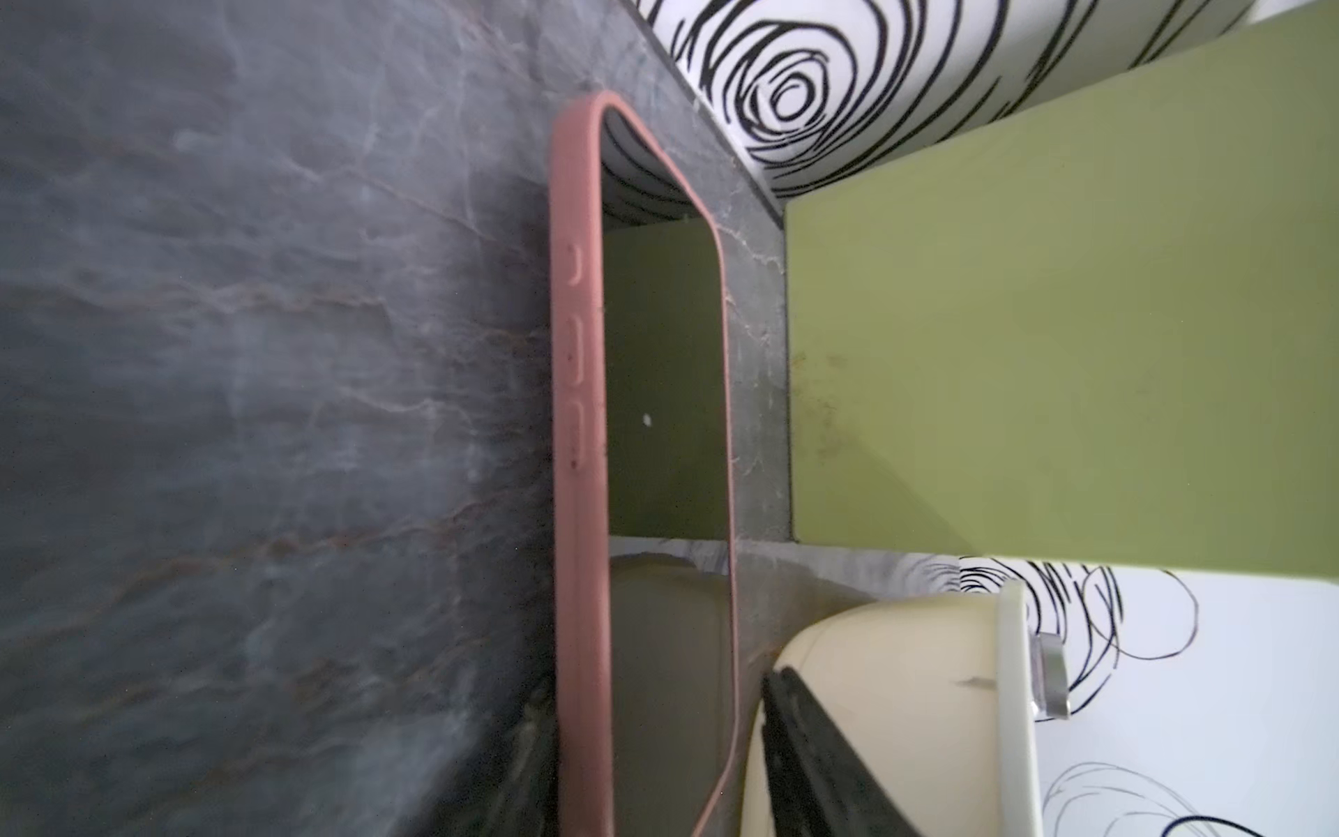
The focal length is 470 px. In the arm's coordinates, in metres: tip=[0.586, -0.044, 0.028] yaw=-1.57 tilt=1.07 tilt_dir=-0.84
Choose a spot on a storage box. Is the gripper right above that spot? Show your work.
Storage box: pixel (906, 673)
Going straight down, the gripper lands at: (636, 679)
Error right in the picture ≈ 0.074 m
Error up in the picture ≈ -0.011 m
Picture right, in the arm's axes = (cos(yaw), sin(yaw)) = (cos(-1.57), sin(-1.57)) = (0.001, -1.000)
Picture up, in the arm's axes = (-sin(yaw), cos(yaw)) = (1.000, 0.001)
Move = error right × picture right + error up × picture up = 0.074 × (0.001, -1.000) + (-0.011) × (1.000, 0.001) = (-0.011, -0.074) m
Goal = tip + move = (0.586, -0.044) + (-0.011, -0.074) = (0.575, -0.118) m
Length of the move = √((-0.011)² + (-0.074)²) = 0.075 m
Lined up (within 0.02 m)? 0.075 ≥ 0.02, so no
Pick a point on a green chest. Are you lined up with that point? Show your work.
Green chest: pixel (1051, 326)
Going straight down, the gripper lands at: (636, 679)
Error right in the picture ≈ 0.119 m
Error up in the picture ≈ 0.090 m
Picture right, in the arm's axes = (cos(yaw), sin(yaw)) = (cos(-1.57), sin(-1.57)) = (0.001, -1.000)
Picture up, in the arm's axes = (-sin(yaw), cos(yaw)) = (1.000, 0.001)
Move = error right × picture right + error up × picture up = 0.119 × (0.001, -1.000) + 0.090 × (1.000, 0.001) = (0.090, -0.119) m
Goal = tip + move = (0.586, -0.044) + (0.090, -0.119) = (0.676, -0.163) m
Length of the move = √(0.090² + (-0.119)²) = 0.149 m
Lined up (within 0.02 m)? 0.149 ≥ 0.02, so no
